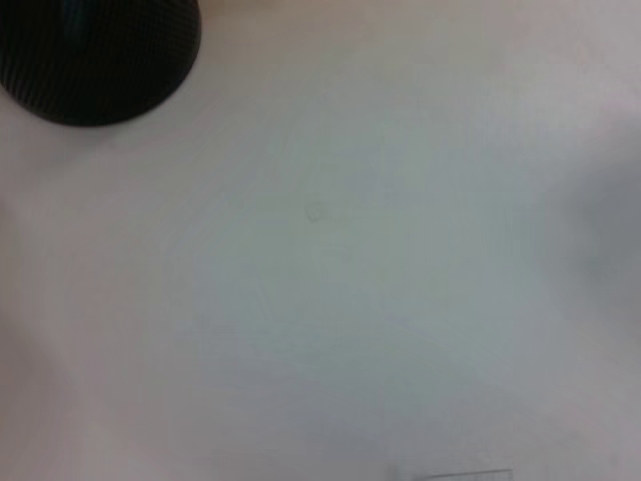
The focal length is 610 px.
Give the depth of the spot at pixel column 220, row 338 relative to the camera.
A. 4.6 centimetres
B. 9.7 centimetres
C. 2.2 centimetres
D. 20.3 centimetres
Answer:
D
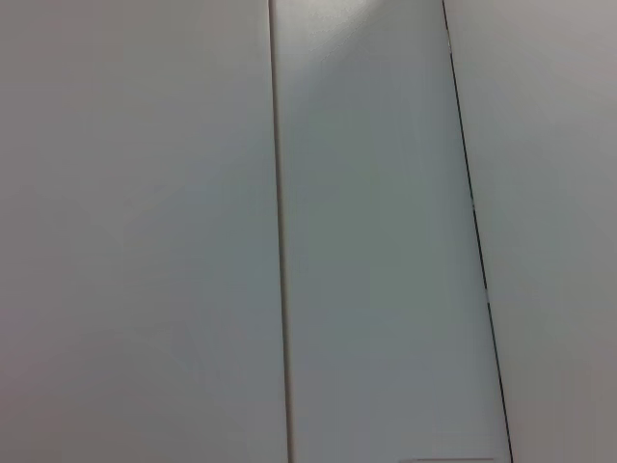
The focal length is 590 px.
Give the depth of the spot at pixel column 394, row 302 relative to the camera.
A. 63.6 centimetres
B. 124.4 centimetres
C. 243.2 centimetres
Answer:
A
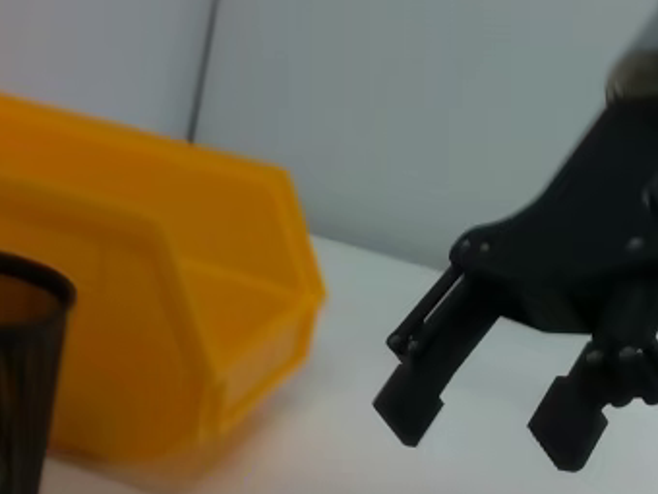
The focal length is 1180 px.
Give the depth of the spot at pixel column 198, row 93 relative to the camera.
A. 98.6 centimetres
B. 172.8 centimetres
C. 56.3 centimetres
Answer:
A
